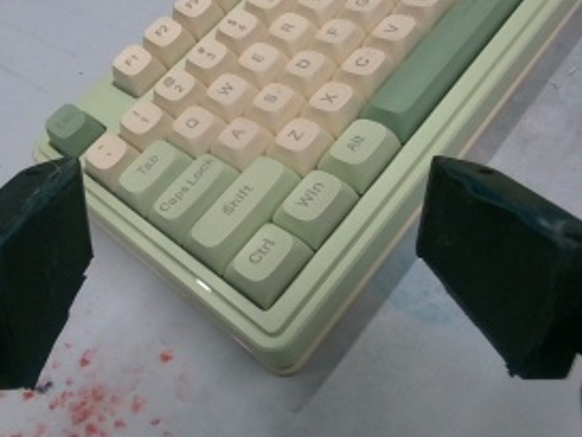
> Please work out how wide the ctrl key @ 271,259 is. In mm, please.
Close to 22 mm.
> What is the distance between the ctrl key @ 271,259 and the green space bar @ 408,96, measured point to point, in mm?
I'd say 71 mm.
